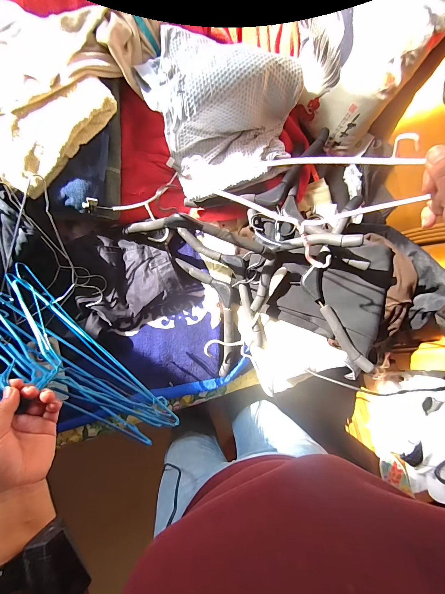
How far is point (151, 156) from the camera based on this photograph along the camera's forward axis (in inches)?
26.27

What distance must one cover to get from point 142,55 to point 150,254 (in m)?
0.433

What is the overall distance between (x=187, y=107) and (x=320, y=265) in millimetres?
424

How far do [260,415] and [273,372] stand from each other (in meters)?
0.114

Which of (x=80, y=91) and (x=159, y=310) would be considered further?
(x=159, y=310)

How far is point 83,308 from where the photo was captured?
696 mm

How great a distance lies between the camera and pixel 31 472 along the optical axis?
0.291 meters

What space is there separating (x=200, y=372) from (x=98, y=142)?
60.6 centimetres

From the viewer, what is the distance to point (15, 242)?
1.907 feet

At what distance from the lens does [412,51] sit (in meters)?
0.526

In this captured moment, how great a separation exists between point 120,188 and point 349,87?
1.865 feet

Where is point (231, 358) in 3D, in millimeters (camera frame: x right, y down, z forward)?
(24, 165, 735)

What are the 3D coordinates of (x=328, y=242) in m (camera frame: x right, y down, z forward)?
(0.214, -0.109, 0.556)

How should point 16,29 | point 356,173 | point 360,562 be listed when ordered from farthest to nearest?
point 356,173 > point 16,29 > point 360,562

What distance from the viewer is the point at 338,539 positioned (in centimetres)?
18.1

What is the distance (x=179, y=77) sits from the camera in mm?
556

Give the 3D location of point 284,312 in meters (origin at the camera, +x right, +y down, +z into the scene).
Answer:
(0.160, 0.040, 0.715)

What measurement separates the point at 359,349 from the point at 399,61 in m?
0.598

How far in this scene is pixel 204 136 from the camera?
64.2 centimetres

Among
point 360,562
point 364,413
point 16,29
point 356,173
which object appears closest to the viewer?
point 360,562

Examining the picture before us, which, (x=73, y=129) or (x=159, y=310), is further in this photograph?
(x=159, y=310)

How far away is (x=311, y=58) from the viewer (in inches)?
24.75

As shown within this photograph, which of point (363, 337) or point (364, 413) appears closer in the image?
point (363, 337)
